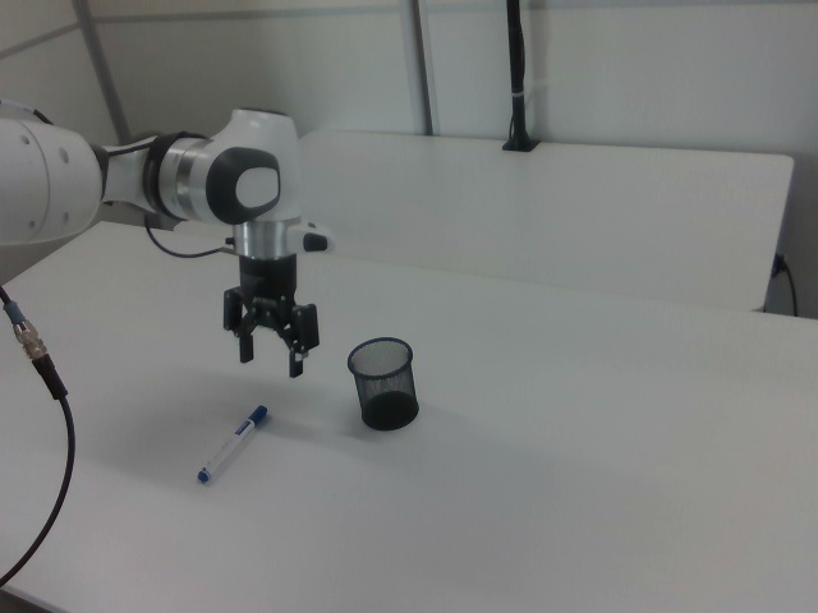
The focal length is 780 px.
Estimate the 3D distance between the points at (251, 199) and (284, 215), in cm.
8.3
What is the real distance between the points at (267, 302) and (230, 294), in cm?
6.6
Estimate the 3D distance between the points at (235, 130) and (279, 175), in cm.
7.6
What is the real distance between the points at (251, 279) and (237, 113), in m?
0.208
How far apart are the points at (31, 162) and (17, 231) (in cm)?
6.1
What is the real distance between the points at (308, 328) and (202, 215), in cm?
21.1
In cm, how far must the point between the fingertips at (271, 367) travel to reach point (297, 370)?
5.3
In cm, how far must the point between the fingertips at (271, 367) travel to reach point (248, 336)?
5.5
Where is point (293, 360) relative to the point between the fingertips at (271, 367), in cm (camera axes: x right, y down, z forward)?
3.6, -1.2, -4.1
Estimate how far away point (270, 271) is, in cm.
99.3
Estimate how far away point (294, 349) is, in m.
1.026
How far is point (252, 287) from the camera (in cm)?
100.2
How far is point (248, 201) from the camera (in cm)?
89.2
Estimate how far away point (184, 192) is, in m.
0.878
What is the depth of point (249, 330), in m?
1.088
